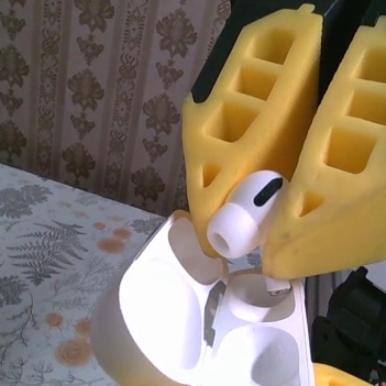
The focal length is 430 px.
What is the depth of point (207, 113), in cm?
10.7
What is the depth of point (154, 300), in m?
0.075
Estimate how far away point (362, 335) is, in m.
0.458
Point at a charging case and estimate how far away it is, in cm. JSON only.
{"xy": [254, 372], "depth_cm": 8.1}
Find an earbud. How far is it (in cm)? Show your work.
Position in the image: (243, 218)
Edges: (220, 253), (280, 175)
Span in the image = sqrt((280 - 220)^2 + (253 - 175)^2) = 98 px
Real span ≈ 2.2 cm
Distance from the camera = focal length * real span / span in the image = 430 * 2.2 / 98 = 9.7 cm
